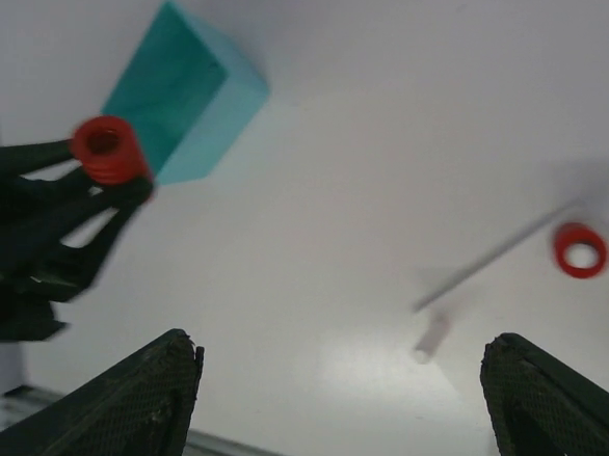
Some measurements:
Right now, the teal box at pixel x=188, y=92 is 41.2 cm from the gripper tips.
